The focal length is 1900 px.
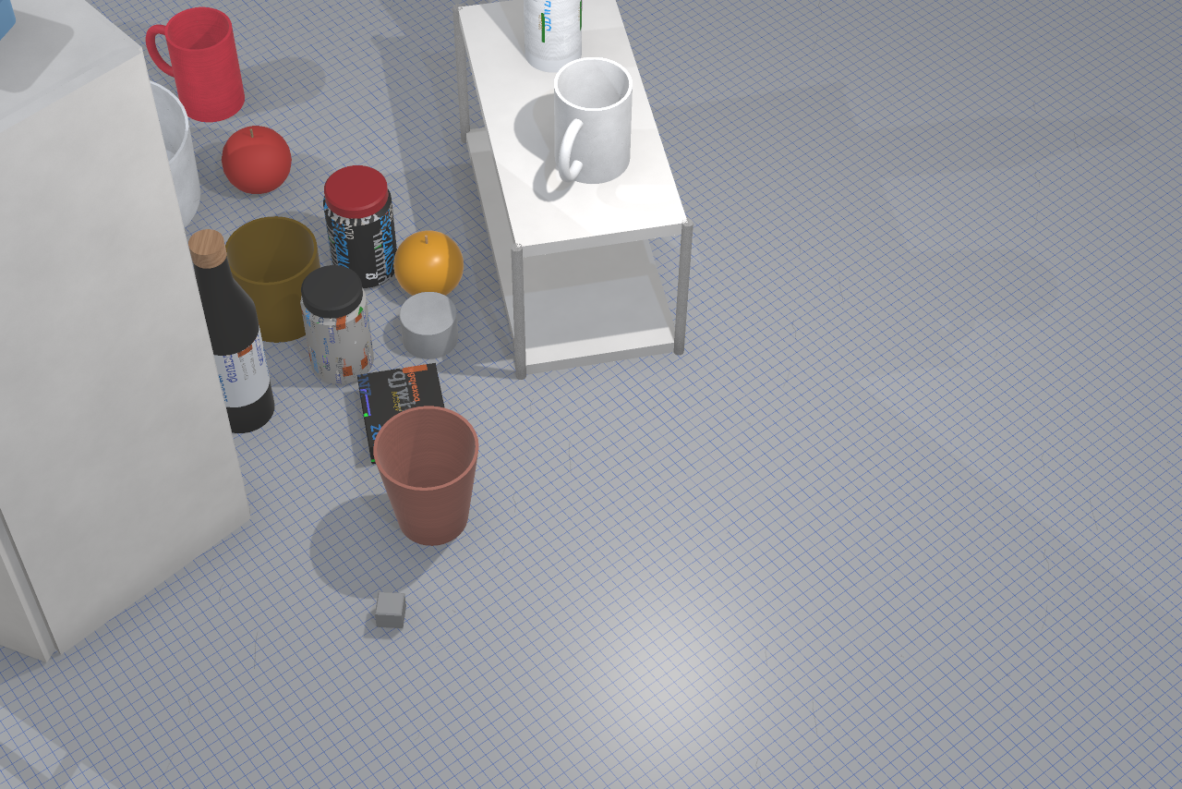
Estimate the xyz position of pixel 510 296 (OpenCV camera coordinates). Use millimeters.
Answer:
(-80, -97, 1869)

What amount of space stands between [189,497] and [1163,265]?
0.994 meters

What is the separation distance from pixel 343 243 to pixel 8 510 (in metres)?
0.488

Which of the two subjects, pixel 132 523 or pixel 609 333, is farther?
pixel 609 333

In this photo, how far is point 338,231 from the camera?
182.8 cm

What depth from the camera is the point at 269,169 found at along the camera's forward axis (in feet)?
6.331

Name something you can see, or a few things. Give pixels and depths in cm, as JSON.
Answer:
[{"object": "jar", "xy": [360, 224], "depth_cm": 181.5}, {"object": "block", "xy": [390, 610], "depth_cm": 163.5}]

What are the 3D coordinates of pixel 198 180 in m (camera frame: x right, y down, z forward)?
(-0.405, -0.220, 1.956)

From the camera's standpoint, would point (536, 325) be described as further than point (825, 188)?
No

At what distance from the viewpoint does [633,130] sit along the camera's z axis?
1.776m

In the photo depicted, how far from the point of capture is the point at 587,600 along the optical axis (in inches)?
65.75

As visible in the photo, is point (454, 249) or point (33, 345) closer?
point (33, 345)

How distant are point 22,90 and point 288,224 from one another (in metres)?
0.586

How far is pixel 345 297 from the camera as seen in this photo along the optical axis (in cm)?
173.7

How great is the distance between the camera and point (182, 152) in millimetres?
1882

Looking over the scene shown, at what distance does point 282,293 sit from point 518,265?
0.249 meters

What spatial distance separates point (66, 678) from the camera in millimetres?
1617

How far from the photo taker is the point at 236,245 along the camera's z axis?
1.833 m
